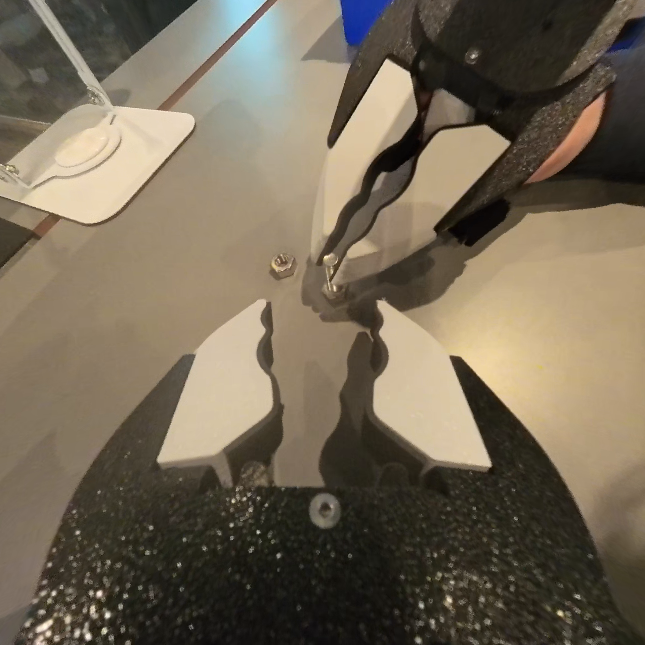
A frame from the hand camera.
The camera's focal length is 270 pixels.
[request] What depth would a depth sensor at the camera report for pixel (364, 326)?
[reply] The distance from the camera to pixel (364, 326) comes out to 6.6 inches.
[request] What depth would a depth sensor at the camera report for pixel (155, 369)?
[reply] The distance from the camera to pixel (155, 369) comes out to 7.1 inches.
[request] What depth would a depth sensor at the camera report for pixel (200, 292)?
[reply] The distance from the camera to pixel (200, 292) comes out to 7.9 inches.
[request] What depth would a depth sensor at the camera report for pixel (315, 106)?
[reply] The distance from the camera to pixel (315, 106) comes out to 10.9 inches.
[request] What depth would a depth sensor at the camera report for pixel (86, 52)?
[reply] The distance from the camera to pixel (86, 52) comes out to 84.9 inches.
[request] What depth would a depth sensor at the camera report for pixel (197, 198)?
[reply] The distance from the camera to pixel (197, 198) comes out to 9.7 inches.
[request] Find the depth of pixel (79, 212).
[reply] The camera depth at pixel (79, 212) is 10.3 inches.
